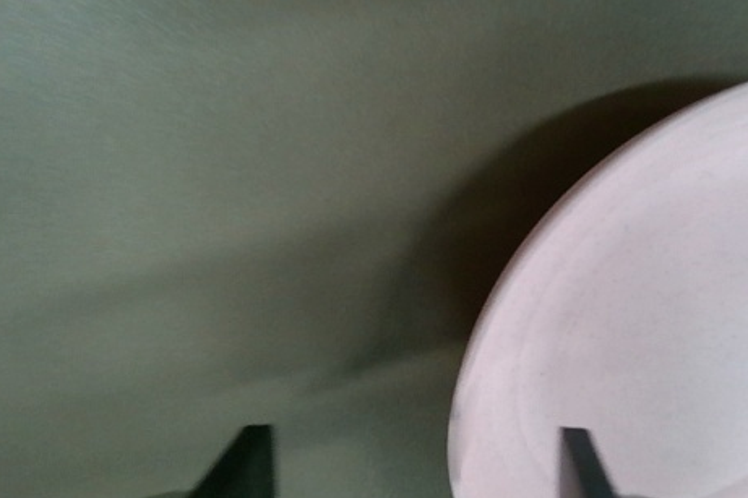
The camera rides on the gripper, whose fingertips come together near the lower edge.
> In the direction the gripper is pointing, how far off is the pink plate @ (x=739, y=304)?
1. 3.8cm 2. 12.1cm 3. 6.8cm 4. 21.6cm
1. 3.8cm
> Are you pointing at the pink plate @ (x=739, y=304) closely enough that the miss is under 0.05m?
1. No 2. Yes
1. No
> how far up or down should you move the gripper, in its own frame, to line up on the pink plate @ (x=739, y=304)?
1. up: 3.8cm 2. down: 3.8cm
1. up: 3.8cm
